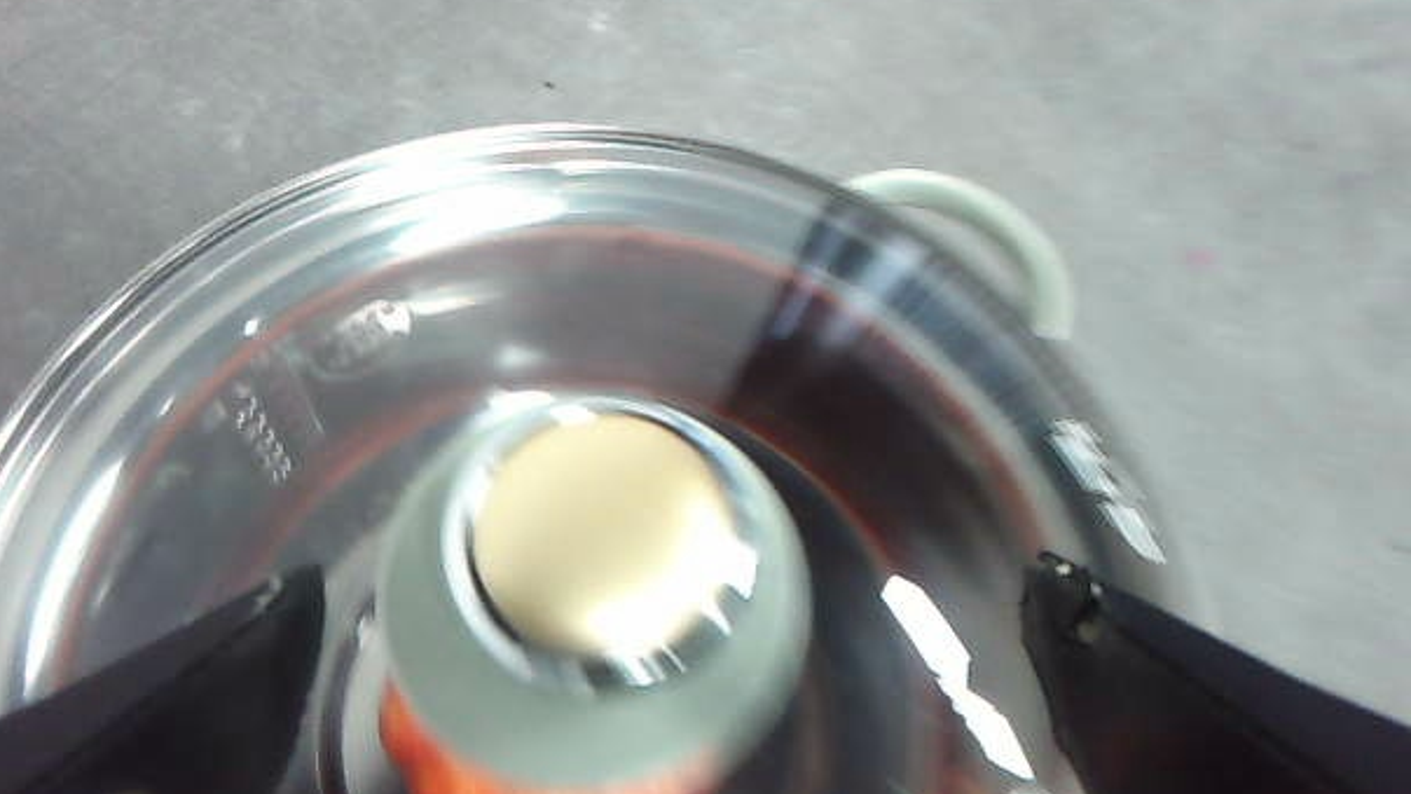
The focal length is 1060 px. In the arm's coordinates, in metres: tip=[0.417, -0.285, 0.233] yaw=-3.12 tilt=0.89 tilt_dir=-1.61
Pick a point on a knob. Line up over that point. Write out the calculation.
Knob: pixel (604, 544)
Going straight down, the gripper lands at: (665, 658)
Gap right in the image ≈ -0.010 m
Gap up in the image ≈ 0.016 m
Image right, in the arm's axes = (cos(yaw), sin(yaw)) = (cos(-3.12), sin(-3.12)) = (-1.000, -0.022)
Image up, in the arm's axes = (-sin(yaw), cos(yaw)) = (0.022, -1.000)
Move = gap right × image right + gap up × image up = -0.010 × (-1.000, -0.022) + 0.016 × (0.022, -1.000) = (0.010, -0.016) m
New position = tip + move = (0.417, -0.285) + (0.010, -0.016) = (0.427, -0.301) m
Length of the move = √(0.010² + (-0.016)²) = 0.019 m
Lined up before moving (within 0.02 m)? 0.019 < 0.02, so yes
